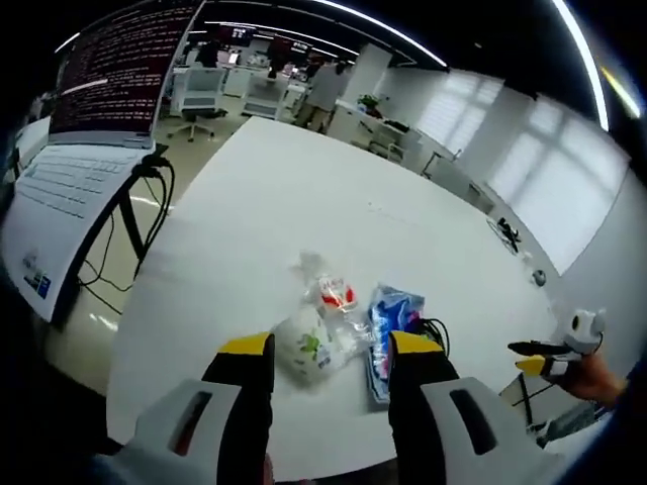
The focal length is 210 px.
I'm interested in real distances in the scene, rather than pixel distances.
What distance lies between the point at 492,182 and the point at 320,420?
3.31m

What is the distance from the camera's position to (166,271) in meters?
0.25

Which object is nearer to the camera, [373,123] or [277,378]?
[277,378]

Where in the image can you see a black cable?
(438,330)

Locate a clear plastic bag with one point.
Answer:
(317, 328)

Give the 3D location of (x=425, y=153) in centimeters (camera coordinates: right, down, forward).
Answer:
(160.6, -149.5, 316.3)

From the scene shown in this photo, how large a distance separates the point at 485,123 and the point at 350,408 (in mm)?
3980

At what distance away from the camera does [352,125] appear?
9.779 ft

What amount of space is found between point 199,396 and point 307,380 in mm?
195

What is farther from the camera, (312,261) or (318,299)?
(312,261)

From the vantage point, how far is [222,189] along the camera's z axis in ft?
1.38

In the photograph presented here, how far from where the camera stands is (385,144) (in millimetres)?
3194

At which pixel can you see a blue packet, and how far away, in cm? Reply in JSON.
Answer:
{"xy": [389, 321], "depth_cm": 31.6}

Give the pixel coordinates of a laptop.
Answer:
(91, 130)

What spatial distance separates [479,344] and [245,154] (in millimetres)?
826

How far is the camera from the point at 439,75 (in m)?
3.43

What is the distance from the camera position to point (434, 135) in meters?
3.53

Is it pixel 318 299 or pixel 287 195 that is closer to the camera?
pixel 318 299

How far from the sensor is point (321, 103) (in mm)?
2362

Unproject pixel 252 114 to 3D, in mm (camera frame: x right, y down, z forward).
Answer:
(-937, -1517, 2120)

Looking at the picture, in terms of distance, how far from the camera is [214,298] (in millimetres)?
259

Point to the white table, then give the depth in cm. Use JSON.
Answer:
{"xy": [303, 192], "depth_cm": 53.2}
